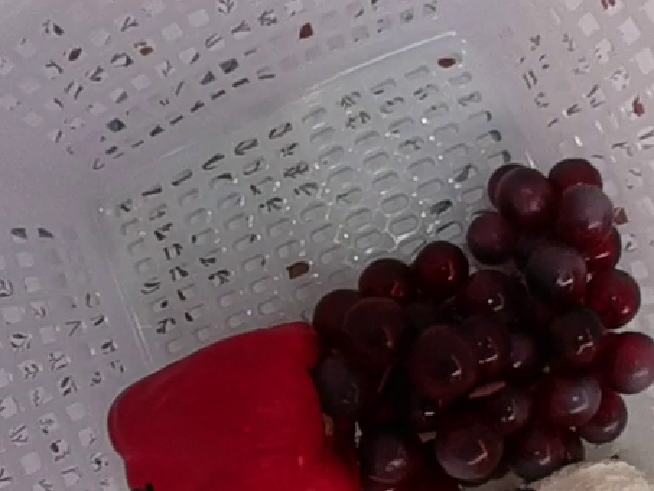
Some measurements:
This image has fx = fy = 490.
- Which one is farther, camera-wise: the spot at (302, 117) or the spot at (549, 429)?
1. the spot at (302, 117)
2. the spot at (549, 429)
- 1
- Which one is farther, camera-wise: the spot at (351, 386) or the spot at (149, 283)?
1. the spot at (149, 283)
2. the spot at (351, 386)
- 1
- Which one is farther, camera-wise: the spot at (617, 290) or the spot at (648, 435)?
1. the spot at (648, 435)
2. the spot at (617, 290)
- 1
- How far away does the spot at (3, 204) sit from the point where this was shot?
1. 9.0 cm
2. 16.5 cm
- 2
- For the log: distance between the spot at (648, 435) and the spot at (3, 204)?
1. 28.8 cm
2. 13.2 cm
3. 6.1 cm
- 1
